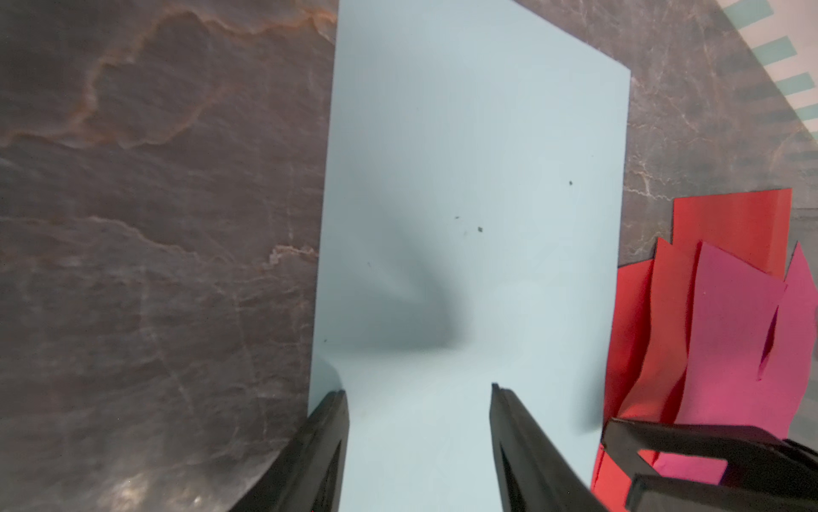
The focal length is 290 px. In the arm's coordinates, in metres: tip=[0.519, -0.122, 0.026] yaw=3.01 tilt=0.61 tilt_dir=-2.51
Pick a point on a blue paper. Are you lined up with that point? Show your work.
Blue paper: pixel (474, 155)
Where the gripper would land, going straight down: (399, 392)
Offset right in the picture: about 0.032 m
Offset up in the picture: about 0.084 m
Picture right, in the arm's axes = (cos(yaw), sin(yaw)) = (cos(3.01), sin(3.01)) = (-0.991, 0.131)
Picture up, in the arm's axes = (-sin(yaw), cos(yaw)) = (-0.131, -0.991)
Move = offset right * picture right + offset up * picture up = 0.032 * (-0.991, 0.131) + 0.084 * (-0.131, -0.991) = (-0.043, -0.079) m
Target = tip + move = (0.519, -0.122) + (-0.043, -0.079) = (0.476, -0.201) m
Distance to move = sqrt((-0.043)^2 + (-0.079)^2) = 0.090 m
Lined up (within 0.02 m)? 0.090 >= 0.02, so no
